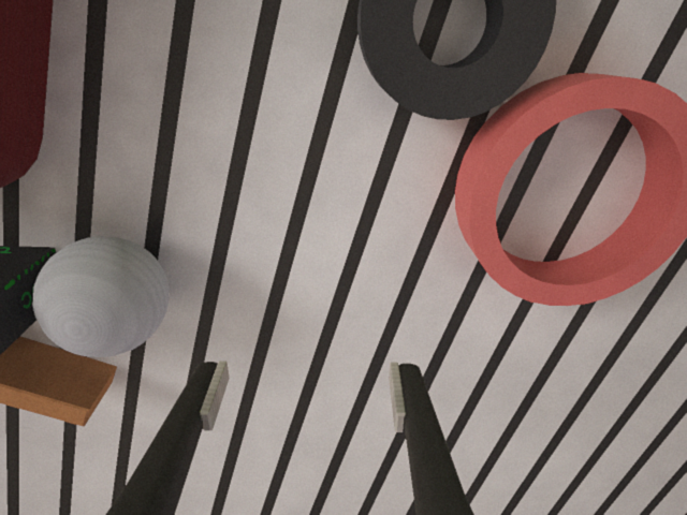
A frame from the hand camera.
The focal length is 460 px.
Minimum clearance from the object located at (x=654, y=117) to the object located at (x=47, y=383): 19.2 cm
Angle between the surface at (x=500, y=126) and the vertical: 0°
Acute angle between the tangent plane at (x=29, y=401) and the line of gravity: 90°
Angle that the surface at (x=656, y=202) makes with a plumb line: 0°
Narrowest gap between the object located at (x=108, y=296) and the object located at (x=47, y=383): 3.4 cm
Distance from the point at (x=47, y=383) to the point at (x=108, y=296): 8.1 cm
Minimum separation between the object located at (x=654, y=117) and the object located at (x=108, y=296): 13.3 cm
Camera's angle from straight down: 26°
